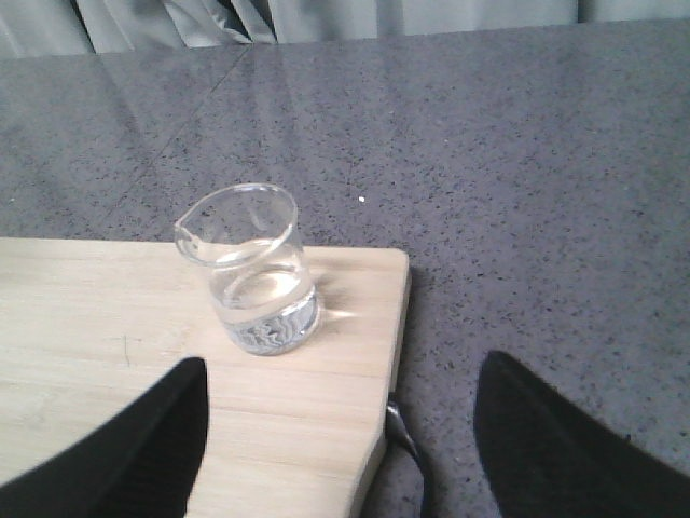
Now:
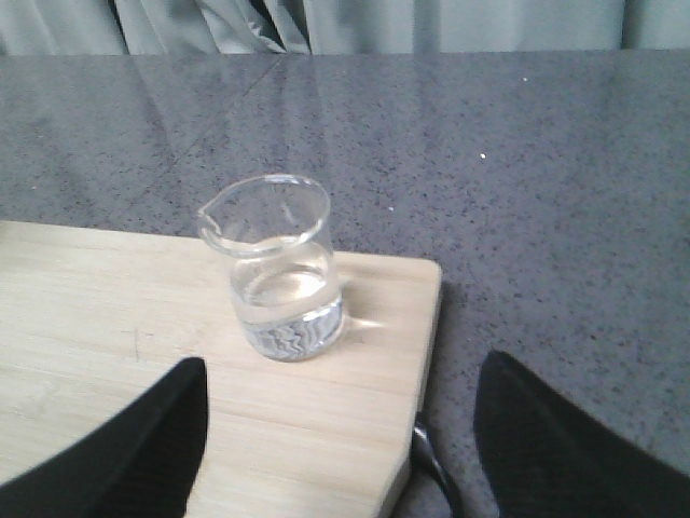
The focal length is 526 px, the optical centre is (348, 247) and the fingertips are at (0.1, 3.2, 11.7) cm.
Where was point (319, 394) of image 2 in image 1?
[299, 383]
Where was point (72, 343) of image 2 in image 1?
[65, 354]
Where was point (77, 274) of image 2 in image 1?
[63, 286]
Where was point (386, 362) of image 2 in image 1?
[360, 348]
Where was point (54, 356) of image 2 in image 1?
[49, 367]
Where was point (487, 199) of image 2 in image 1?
[451, 183]
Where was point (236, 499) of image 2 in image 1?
[228, 485]
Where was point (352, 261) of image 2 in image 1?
[325, 255]
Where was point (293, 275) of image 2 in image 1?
[269, 274]
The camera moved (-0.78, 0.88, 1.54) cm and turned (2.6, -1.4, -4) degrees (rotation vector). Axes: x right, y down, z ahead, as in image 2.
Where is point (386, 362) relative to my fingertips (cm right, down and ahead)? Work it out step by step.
Same point in image 1: (360, 348)
Lens distortion: small
Corrected for the turn = (360, 348) rotated by (-2.6, 1.4, 4) degrees = (365, 374)
Shift in x = 365 - 386 = -21 px
Pixels from centre = 365 - 348 = 17 px
Depth = (focal length * move right - pixels from centre * move ahead) / shift = (526 * (-0.78) - 17 * 1.54) / (-21) = (-410.28 - 26.18) / (-21) = -436.46 / (-21) = 20.8 cm
Right of the camera = (x - centre x) * depth / focal length = (386 - 348) * 20.8 / 526 = 1.5 cm
Down from the camera = (y - centre y) * depth / focal length = (362 - 247) * 20.8 / 526 = 4.5 cm
From the fingertips = (right, down, depth) - fingertips = (1.5, 4.5, 20.8) - (0.1, 3.2, 11.7) = (1.4, 1.3, 9.1) cm
Between the fingers? no
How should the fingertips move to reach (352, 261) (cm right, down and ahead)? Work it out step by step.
Same point in image 1: (325, 255)
Lens distortion: small, but the shift is too small to rely on once the turn is undone
Depth by eye ≈ 25.6 cm
Right of the camera = (x - centre x) * depth / focal length = (352 - 348) * 25.6 / 526 = 0.2 cm
Down from the camera = (y - centre y) * depth / focal length = (261 - 247) * 25.6 / 526 = 0.7 cm
From the fingertips = (right, down, depth) - fingertips = (0.2, 0.7, 25.6) - (0.1, 3.2, 11.7) = (0.1, -2.5, 13.9) cm
Between the fingers? no
